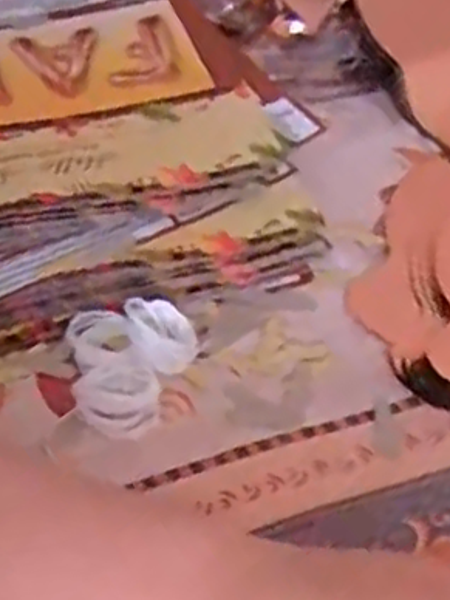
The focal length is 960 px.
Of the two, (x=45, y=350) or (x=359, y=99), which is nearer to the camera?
(x=45, y=350)

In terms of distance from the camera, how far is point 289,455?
1.189 ft

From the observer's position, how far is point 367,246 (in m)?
0.43

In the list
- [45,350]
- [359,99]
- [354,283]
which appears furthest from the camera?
[359,99]

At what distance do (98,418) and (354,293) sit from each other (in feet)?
0.42

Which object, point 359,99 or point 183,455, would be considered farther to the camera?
point 359,99

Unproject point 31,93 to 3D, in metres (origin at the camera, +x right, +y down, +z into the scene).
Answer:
(-0.084, -0.089, 0.414)

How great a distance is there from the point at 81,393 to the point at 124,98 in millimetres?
143

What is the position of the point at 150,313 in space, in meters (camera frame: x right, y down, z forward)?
(-0.029, 0.005, 0.376)

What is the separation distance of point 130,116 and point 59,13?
3.07 inches

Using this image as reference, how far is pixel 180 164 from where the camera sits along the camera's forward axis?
40.6cm

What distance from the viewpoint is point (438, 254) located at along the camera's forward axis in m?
0.43

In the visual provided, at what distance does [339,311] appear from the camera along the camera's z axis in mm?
409

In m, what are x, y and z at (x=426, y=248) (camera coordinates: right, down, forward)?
(0.089, -0.023, 0.439)

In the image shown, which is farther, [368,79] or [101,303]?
[368,79]

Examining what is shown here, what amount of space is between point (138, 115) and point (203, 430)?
0.14 metres

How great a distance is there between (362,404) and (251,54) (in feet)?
0.72

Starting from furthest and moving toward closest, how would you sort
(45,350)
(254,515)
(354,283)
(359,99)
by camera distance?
(359,99), (354,283), (45,350), (254,515)

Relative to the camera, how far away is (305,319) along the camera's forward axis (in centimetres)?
40.5

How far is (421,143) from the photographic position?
1.636 feet

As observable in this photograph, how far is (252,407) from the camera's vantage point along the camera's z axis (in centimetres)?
37.8

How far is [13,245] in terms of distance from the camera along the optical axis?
0.38 m

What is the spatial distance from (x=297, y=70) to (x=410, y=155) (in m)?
0.08
